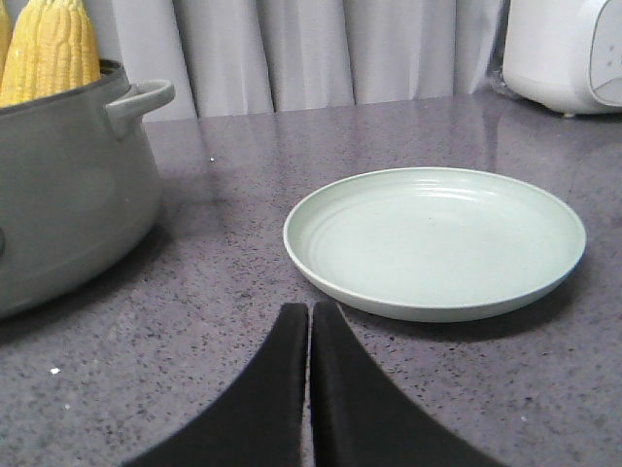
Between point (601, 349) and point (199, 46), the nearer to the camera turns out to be point (601, 349).
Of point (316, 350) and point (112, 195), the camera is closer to point (316, 350).
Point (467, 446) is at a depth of six centimetres.
